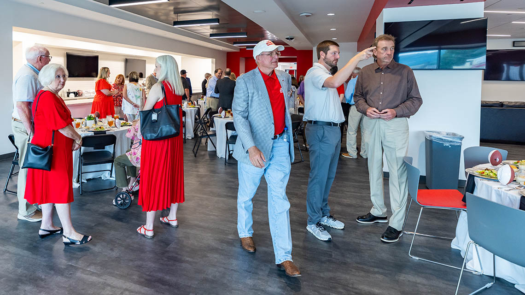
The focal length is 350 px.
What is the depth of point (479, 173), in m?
2.684
